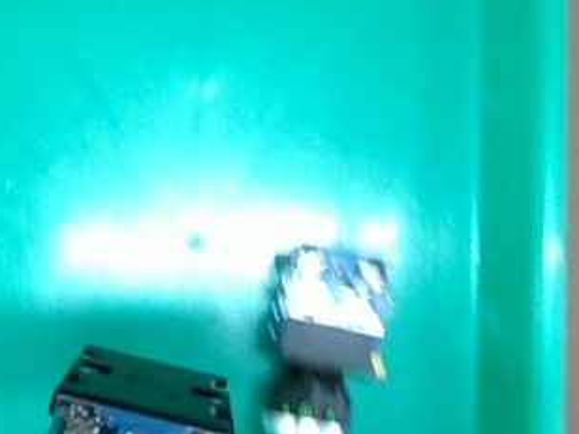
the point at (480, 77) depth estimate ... 28.9 cm.
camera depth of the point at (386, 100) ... 28.3 cm.
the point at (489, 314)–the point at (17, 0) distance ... 20.9 cm.
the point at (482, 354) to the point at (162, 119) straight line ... 14.6 cm.
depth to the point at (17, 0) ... 26.4 cm.
